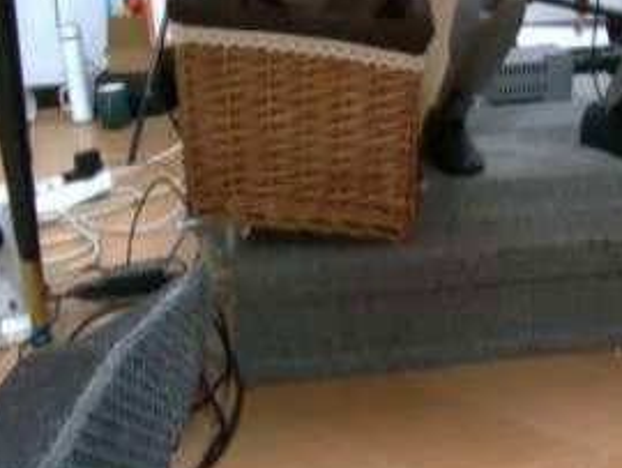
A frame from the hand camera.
Is the spot at pixel (524, 153) farther from the camera than the spot at pixel (475, 236), or is it the other way around? Reply in plain English.
The spot at pixel (524, 153) is the farther one.

Let me know the depth of the spot at pixel (342, 151). Reply in plain English.
Somewhere near 95.3 centimetres.

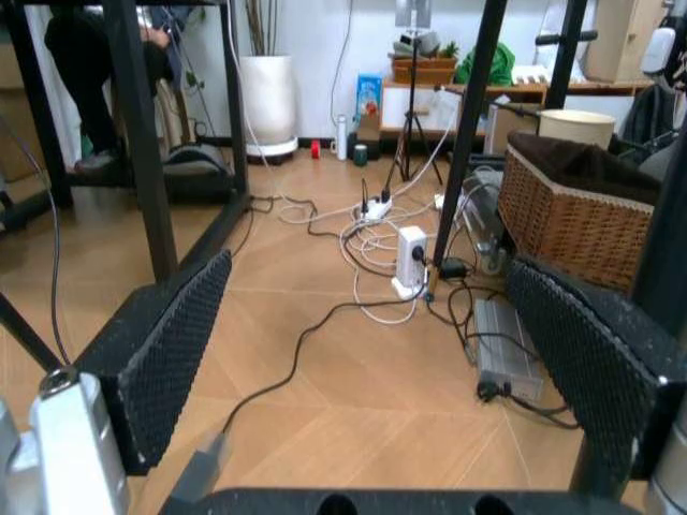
Is the spot at pixel (388, 323) farther from the camera than the spot at pixel (640, 357), or is it the other way around? Reply in plain English.
The spot at pixel (388, 323) is the farther one.

Let me know the depth of the spot at pixel (174, 75). Reply in plain English.
Somewhere near 178.8 centimetres.

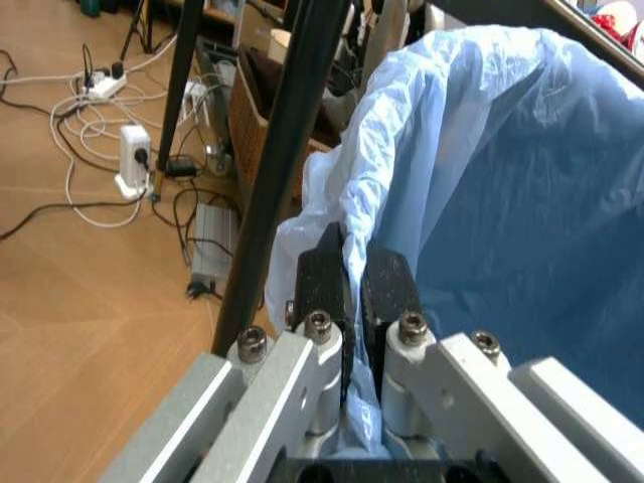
Is the spot at pixel (224, 163) farther from the camera than the spot at pixel (613, 201), or is it the other way around? Reply in plain English.
The spot at pixel (224, 163) is the farther one.

Let me know the depth of the spot at pixel (385, 71). Reply in plain English.
Somewhere near 13.4 centimetres.

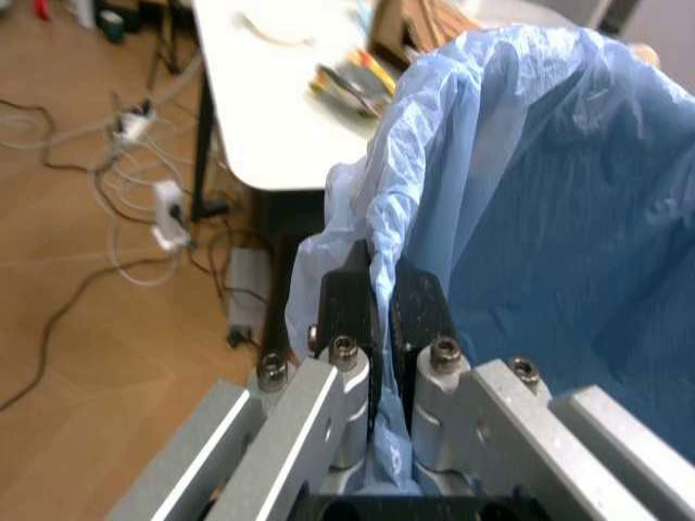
Is the spot at pixel (83, 440) farther from the camera than the spot at pixel (152, 179), or is it the other way around? Reply in plain English.
The spot at pixel (152, 179) is the farther one.

Let me know the depth of the spot at pixel (98, 93). Reply in plain English.
Somewhere near 157.2 centimetres.

